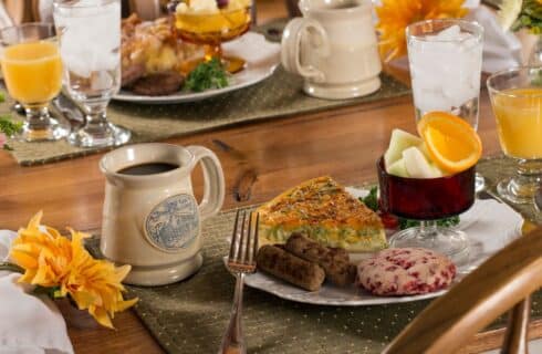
**Question:** Can I get the width of the ceramic mug at (157, 209)?
A. 0.12 m B. 0.08 m
**Answer:** A.

**Question:** Can I get the width of the stemmed glass at (446, 70)?
A. 0.04 m B. 0.02 m C. 0.12 m D. 0.07 m
**Answer:** D.

**Question:** What distance is the background plate at (243, 79) from the camera at?
A. 1.27 m B. 2.49 m C. 0.91 m D. 1.78 m
**Answer:** D.

**Question:** Compute the real length of the stemmed glass at (446, 70).
A. 0.16 m B. 0.28 m
**Answer:** A.

**Question:** Which is at less depth: the placemat at (206, 110) or the ceramic mug at (157, 209)?
A. the ceramic mug B. the placemat
**Answer:** A.

